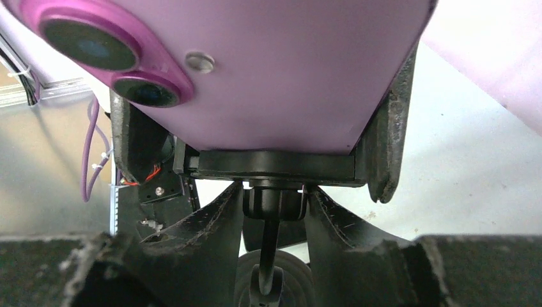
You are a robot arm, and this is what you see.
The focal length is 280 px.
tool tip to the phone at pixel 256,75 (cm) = 9.4
